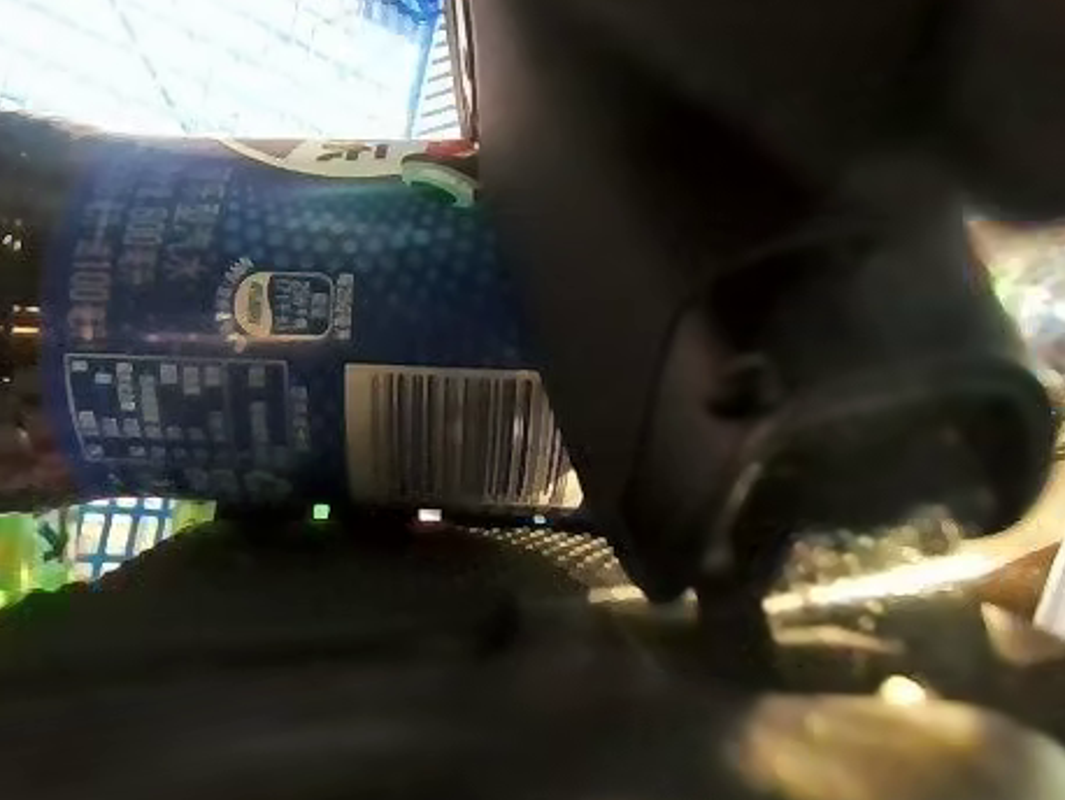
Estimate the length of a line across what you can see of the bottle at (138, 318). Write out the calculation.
Physical size: about 3.8 cm
Edges: (138, 138), (138, 491)
Size in the image = 491 - 138 = 353 px
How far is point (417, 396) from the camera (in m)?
0.07
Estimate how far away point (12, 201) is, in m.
0.07
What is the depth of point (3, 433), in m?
0.07
